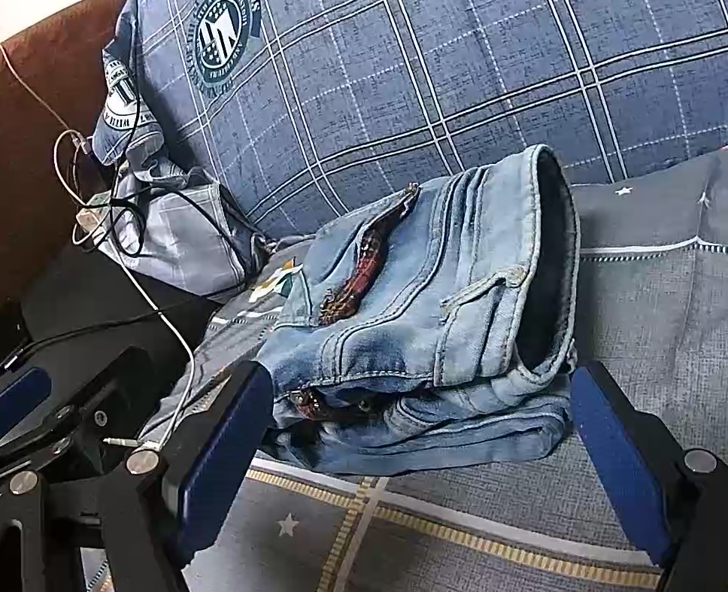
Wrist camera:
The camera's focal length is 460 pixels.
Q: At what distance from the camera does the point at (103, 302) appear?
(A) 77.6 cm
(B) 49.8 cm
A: (B) 49.8 cm
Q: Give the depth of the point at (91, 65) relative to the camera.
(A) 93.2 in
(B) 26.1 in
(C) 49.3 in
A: (B) 26.1 in
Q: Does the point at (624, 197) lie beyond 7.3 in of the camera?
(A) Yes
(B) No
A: (A) Yes
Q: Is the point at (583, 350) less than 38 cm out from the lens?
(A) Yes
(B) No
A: (A) Yes
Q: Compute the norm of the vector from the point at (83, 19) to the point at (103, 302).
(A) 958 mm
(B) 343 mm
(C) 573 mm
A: (C) 573 mm
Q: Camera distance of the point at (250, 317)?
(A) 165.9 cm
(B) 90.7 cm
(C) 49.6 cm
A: (C) 49.6 cm
